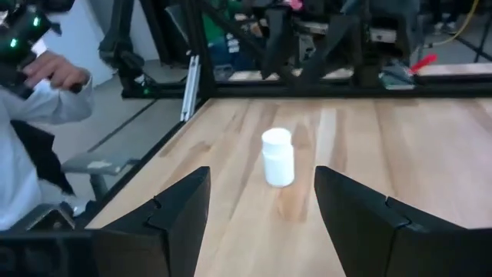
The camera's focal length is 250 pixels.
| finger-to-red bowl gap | not found |
| loose bottle pixel | column 277, row 156 |
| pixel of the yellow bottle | yellow bottle not found |
